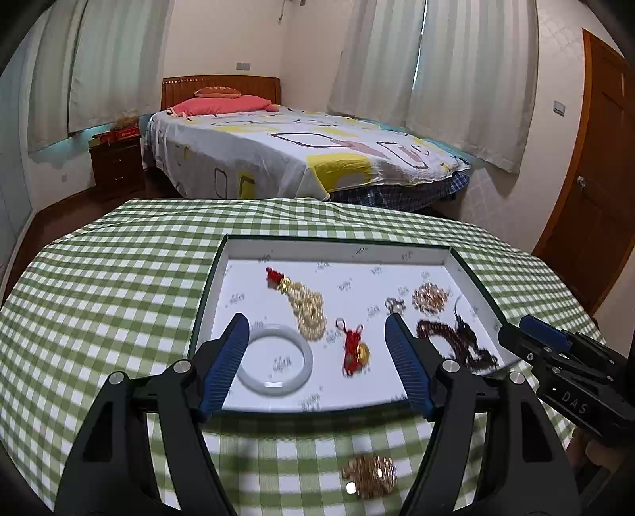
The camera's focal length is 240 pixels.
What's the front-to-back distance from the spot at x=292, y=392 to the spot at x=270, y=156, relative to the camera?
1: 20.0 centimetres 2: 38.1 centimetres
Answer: 2: 38.1 centimetres
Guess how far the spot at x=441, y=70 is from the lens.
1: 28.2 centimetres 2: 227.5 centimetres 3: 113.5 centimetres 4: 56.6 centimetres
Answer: 3: 113.5 centimetres
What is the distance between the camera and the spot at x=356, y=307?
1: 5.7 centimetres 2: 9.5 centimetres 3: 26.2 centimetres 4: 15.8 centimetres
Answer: 3: 26.2 centimetres
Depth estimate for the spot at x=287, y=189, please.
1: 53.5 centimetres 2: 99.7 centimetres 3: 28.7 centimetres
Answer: 1: 53.5 centimetres
